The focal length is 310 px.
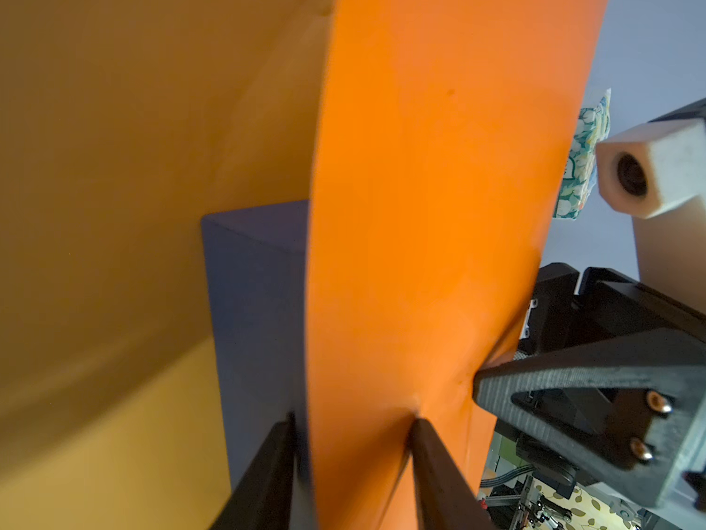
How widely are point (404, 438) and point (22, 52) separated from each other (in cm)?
12.6

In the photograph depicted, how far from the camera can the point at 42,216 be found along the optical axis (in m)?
0.073

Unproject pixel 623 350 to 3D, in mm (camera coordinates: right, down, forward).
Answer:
(104, 31, 125)

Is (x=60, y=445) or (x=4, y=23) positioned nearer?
(x=4, y=23)

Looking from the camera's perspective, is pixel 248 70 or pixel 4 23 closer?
pixel 4 23

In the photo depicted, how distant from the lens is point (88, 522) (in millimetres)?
97

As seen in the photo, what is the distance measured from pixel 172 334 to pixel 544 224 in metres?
0.152

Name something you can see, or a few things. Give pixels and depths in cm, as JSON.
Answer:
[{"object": "gift box", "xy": [259, 295], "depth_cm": 8.7}]

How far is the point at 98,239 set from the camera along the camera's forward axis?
0.082m

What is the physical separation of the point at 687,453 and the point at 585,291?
0.086 meters

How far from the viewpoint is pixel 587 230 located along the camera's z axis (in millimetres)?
562

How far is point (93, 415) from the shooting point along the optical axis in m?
0.091

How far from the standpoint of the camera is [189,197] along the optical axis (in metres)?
0.098

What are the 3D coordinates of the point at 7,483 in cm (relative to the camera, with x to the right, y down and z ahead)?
(-9.0, 5.3, 8.0)

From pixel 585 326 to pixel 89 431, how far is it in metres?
0.231

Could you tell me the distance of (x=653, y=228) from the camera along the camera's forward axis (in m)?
0.148

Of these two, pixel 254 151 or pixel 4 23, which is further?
pixel 254 151

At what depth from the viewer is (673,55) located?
423 mm
